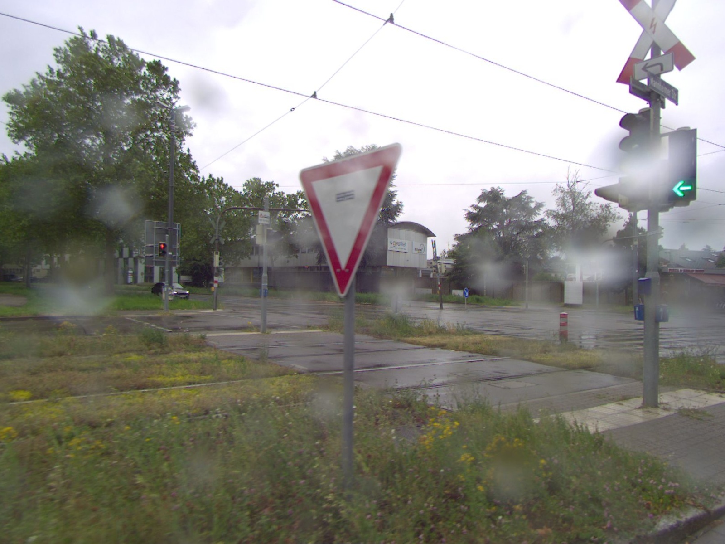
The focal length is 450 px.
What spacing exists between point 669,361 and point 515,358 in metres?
2.54

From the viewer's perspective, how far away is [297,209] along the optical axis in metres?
2.60

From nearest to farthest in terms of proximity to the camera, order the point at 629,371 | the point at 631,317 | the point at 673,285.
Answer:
1. the point at 631,317
2. the point at 629,371
3. the point at 673,285

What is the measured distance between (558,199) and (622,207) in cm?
4691

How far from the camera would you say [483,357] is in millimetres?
10012

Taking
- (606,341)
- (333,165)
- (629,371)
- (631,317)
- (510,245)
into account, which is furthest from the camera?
(510,245)

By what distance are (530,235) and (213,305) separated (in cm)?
6253

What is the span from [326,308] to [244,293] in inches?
1704

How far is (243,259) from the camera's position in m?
77.9

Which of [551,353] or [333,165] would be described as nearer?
[333,165]

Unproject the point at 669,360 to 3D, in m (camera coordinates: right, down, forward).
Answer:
(5.53, 1.54, 8.37)

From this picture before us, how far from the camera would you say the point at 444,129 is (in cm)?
220

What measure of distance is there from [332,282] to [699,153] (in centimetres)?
556

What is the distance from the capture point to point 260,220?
40.7 ft

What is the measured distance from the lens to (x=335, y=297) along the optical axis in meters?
2.36

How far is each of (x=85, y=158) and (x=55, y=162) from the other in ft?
10.1

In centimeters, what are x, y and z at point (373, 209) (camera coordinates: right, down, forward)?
(5, -29, 217)

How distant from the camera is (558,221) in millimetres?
48350

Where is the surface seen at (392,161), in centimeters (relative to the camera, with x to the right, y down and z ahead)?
(14, -53, 223)

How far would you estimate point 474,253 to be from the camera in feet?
160

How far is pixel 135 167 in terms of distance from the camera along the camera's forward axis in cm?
2677

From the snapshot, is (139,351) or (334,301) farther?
(139,351)

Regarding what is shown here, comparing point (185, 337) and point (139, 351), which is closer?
point (139, 351)
